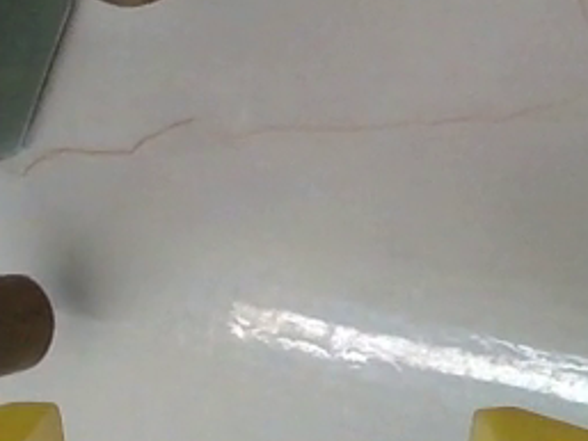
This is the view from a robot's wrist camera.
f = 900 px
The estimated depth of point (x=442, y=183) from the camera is 0.152 meters.
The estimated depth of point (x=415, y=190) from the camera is 0.154 meters.
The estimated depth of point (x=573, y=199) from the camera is 0.142 meters.
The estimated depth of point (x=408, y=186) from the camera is 0.155 meters.
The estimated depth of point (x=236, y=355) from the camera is 0.179 meters.
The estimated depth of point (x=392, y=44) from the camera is 0.151 meters.
